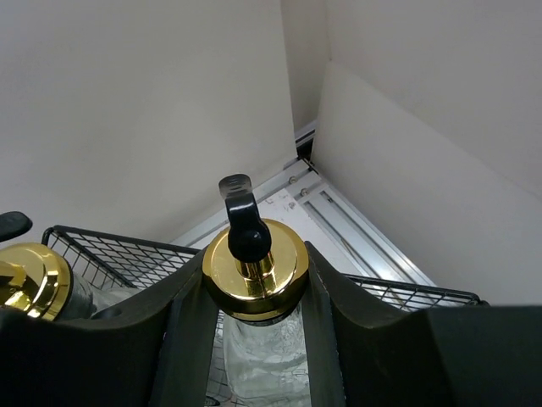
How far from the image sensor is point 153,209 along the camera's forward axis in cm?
42.9

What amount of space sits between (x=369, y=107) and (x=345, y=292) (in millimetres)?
345

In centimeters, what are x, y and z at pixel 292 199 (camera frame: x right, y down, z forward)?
(2.9, -0.9, 48.4)

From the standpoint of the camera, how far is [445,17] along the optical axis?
0.248m

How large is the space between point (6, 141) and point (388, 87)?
35.8cm

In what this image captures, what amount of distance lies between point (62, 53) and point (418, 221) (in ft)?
1.312

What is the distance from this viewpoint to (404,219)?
0.427 meters

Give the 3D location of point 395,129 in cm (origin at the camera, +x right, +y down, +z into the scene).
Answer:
(13.5, -8.4, 36.7)

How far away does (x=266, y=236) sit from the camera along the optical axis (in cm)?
10.3

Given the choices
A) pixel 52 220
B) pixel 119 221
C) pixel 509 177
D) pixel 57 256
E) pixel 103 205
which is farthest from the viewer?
pixel 119 221

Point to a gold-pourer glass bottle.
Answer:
[255, 263]

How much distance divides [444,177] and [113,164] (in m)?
0.344

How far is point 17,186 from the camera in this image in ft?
1.018

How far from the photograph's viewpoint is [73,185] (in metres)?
0.342

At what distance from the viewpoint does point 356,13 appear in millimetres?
330

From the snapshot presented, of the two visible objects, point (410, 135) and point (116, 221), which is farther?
point (116, 221)

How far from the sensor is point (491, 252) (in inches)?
13.06

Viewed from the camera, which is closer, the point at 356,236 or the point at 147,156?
the point at 147,156
